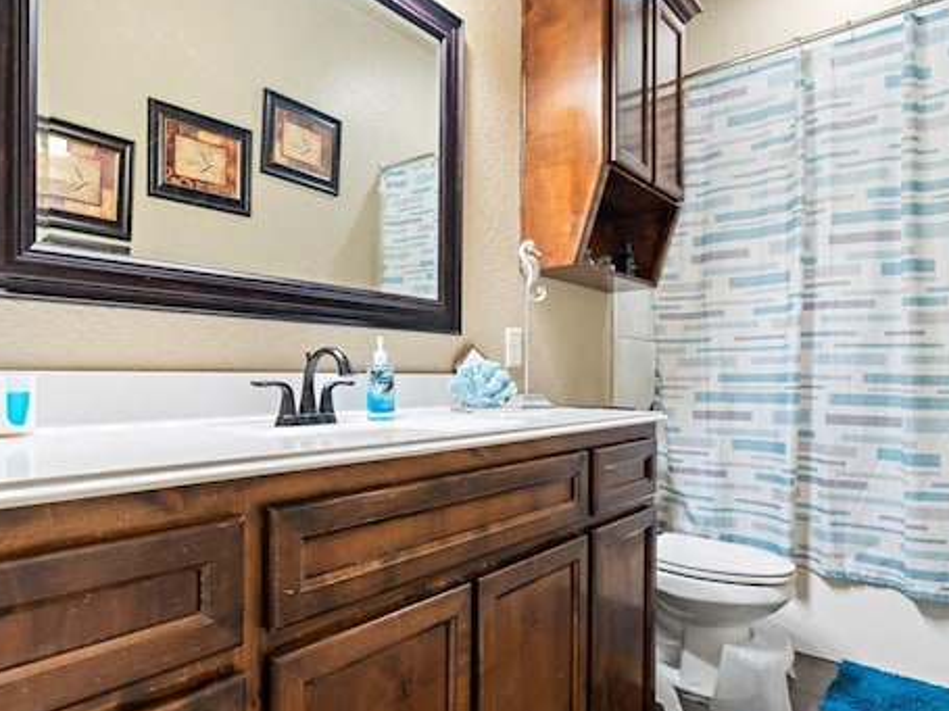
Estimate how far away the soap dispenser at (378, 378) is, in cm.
137.4
